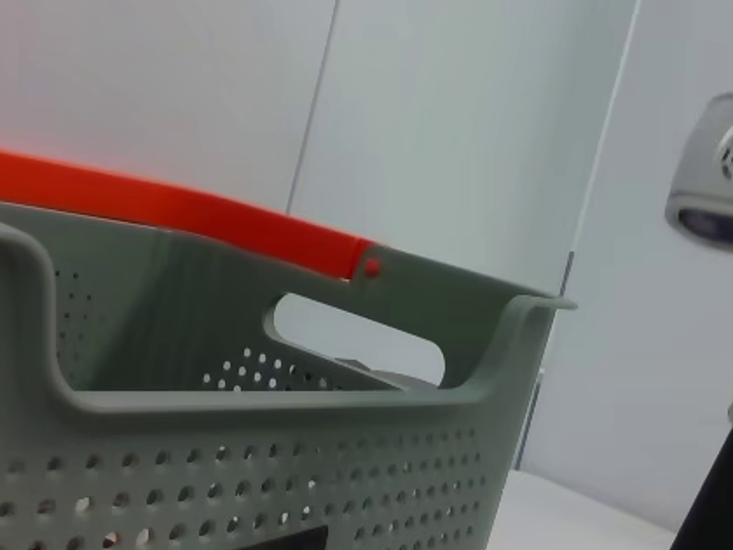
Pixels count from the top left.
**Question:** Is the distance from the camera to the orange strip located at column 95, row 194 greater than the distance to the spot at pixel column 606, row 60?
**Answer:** no

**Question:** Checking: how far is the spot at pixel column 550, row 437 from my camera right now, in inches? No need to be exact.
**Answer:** 38 inches

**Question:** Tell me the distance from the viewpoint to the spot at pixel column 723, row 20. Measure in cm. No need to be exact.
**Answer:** 90 centimetres

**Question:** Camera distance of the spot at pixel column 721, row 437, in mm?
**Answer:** 885 millimetres

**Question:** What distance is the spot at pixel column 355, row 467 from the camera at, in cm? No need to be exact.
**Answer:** 33 centimetres

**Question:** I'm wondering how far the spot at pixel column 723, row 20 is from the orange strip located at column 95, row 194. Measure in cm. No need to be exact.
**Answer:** 60 centimetres

